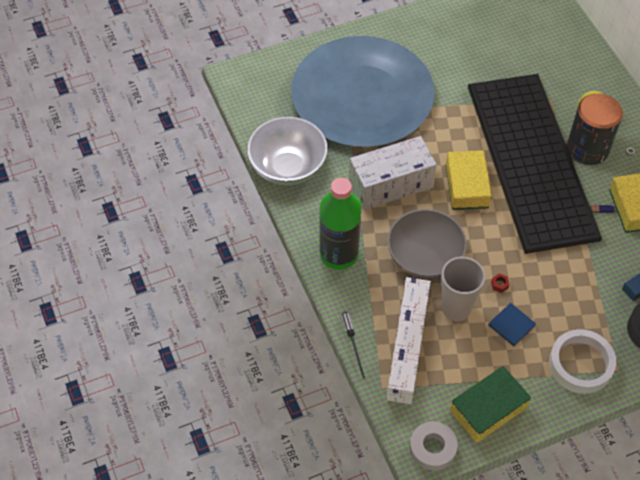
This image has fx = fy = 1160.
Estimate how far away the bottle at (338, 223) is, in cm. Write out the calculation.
Actual size ~ 6.2 cm
Edge pixels: (320, 223), (360, 224)
Size in pixels = sqrt((360 - 320)**2 + (224 - 223)**2) = 40 px
Distance = focal length * actual size / size in pixels = 1160 * 6.2 / 40 = 179.8 cm
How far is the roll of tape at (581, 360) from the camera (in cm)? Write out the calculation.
Actual size ~ 9.6 cm
Edge pixels: (552, 349), (612, 373)
Size in pixels = sqrt((612 - 552)**2 + (373 - 349)**2) = 65 px
Distance = focal length * actual size / size in pixels = 1160 * 9.6 / 65 = 171.3 cm
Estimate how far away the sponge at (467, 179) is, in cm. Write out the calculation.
Actual size ~ 10.2 cm
Edge pixels: (464, 151), (472, 208)
Size in pixels = sqrt((472 - 464)**2 + (208 - 151)**2) = 58 px
Distance = focal length * actual size / size in pixels = 1160 * 10.2 / 58 = 204.0 cm
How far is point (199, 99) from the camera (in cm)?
298.3
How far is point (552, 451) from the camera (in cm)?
246.8
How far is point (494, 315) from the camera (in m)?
1.828
